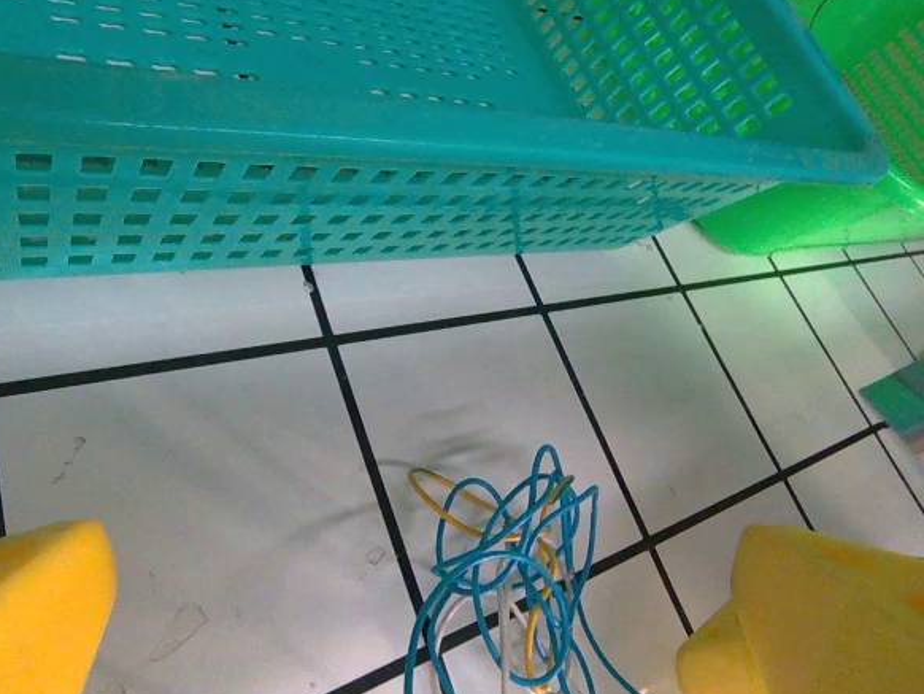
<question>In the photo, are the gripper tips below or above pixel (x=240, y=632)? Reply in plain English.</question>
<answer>In the photo, the gripper tips are above pixel (x=240, y=632).</answer>
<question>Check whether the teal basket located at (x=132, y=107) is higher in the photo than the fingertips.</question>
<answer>Yes.</answer>
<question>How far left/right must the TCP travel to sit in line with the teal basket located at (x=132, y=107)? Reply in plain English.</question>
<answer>0.042m left, more or less.</answer>
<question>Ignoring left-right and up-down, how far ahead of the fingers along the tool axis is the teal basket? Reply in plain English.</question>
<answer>Estimated 0.025m.</answer>
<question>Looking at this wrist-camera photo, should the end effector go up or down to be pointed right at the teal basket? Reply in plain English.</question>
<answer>Move up in the image.</answer>
